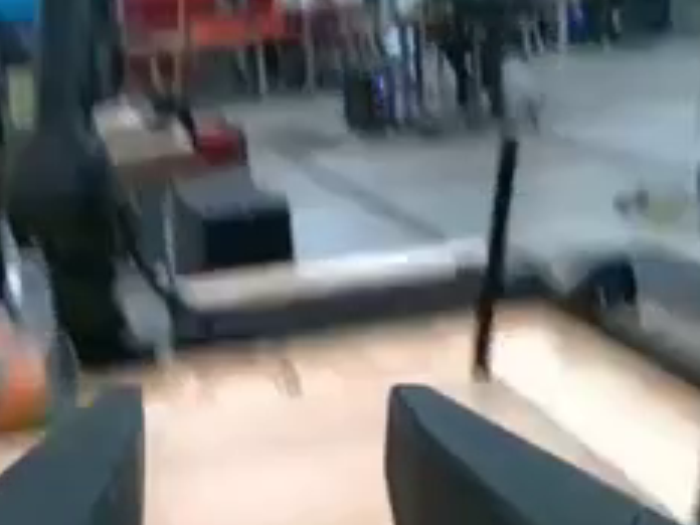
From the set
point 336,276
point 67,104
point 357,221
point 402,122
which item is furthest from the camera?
point 402,122

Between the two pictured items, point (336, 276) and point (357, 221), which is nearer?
point (336, 276)

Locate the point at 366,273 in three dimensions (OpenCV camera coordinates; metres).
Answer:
(0.011, 0.009, 0.871)

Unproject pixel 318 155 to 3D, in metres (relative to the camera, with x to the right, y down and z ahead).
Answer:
(-0.157, -0.477, 4.394)

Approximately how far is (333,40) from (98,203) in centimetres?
370.6

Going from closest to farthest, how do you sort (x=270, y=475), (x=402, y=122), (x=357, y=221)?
(x=270, y=475)
(x=357, y=221)
(x=402, y=122)

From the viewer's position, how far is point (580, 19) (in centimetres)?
449.4

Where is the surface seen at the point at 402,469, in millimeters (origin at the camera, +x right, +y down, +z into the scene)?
(5, 21, 102)

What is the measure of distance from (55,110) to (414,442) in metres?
0.631

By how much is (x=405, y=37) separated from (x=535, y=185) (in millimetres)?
1005

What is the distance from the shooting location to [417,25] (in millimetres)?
4395

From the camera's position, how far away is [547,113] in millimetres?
4571

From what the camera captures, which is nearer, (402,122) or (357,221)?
(357,221)

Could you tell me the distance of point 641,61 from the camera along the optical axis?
454.3 centimetres

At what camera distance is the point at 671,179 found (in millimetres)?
3923

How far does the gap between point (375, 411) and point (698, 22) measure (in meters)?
4.415

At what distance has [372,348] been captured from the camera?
74.9cm

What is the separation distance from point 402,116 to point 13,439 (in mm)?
3969

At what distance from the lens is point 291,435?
1.664 ft

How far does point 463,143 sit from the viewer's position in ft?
14.592

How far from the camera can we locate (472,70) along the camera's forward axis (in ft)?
14.753

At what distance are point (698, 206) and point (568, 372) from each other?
2950 mm

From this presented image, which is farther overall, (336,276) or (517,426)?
(336,276)
